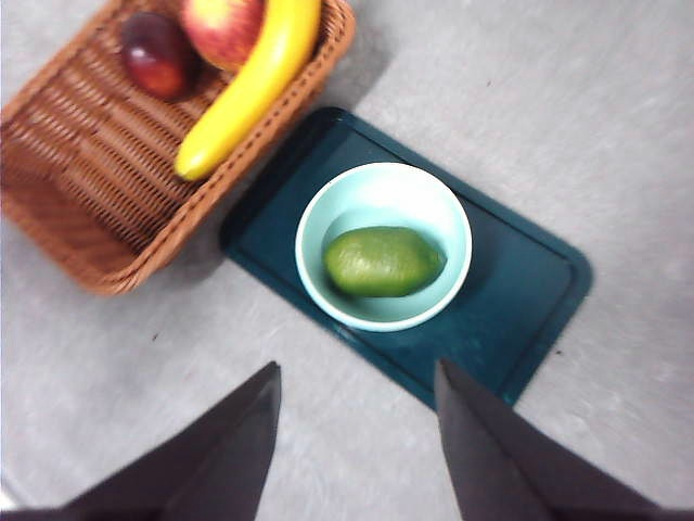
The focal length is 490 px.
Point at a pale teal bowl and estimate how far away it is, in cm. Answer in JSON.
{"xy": [376, 194], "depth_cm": 37.2}
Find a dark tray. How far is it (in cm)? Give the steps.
Pixel: (526, 284)
Edge pixels: (263, 170), (544, 355)
Size in pixels = sqrt((544 - 263)^2 + (355 - 170)^2) = 336 px
True size ≈ 26.8 cm
Depth = focal length * true size / size in pixels = 490 * 26.8 / 336 = 39.1 cm
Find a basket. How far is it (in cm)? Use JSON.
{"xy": [92, 189], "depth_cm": 42.6}
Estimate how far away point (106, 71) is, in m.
0.420
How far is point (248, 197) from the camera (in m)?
0.413
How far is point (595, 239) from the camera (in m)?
0.380
